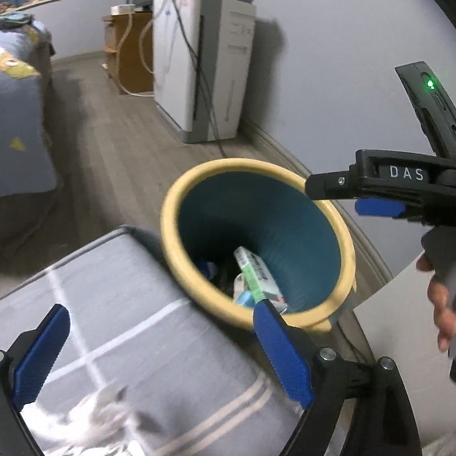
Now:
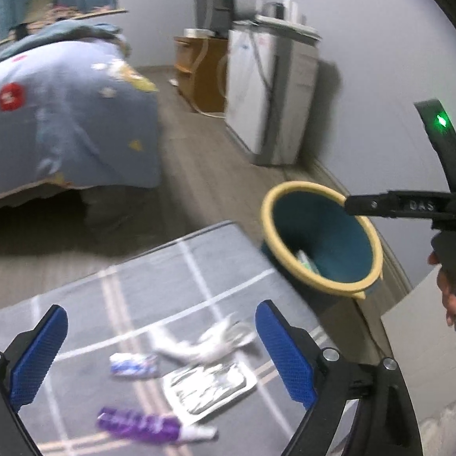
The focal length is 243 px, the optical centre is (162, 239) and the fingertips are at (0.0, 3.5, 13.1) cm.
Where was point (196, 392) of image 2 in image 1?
out of view
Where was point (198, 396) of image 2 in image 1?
out of view
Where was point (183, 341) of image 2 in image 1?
[50, 417]
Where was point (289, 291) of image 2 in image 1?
[207, 334]
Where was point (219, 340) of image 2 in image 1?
[87, 426]
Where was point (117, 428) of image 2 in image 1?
out of view
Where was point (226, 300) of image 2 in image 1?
[108, 356]
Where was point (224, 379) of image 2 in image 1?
out of view
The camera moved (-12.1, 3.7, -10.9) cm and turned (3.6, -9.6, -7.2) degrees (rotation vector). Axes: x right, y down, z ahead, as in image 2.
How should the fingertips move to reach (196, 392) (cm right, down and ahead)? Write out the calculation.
Same point in image 1: out of view, so can't triangulate
Depth by eye ≈ 23.4 cm
Right of the camera ≈ 3.9 cm
Down from the camera ≈ 17.5 cm
Offset = (right, down, depth) − fingertips = (3.9, 17.5, 23.4) − (0.0, 3.5, 13.1) = (3.9, 14.0, 10.3) cm
Would the fingertips close on that exact spot? no
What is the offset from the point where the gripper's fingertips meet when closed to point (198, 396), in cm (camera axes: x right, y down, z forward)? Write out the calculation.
Same point in image 1: out of view, so can't triangulate
Depth by eye ≈ 23.0 cm
Right of the camera ≈ 4.0 cm
Down from the camera ≈ 17.7 cm
Offset = (right, down, depth) − fingertips = (4.0, 17.7, 23.0) − (0.0, 3.5, 13.1) = (4.0, 14.2, 9.9) cm
Would the fingertips close on that exact spot? no
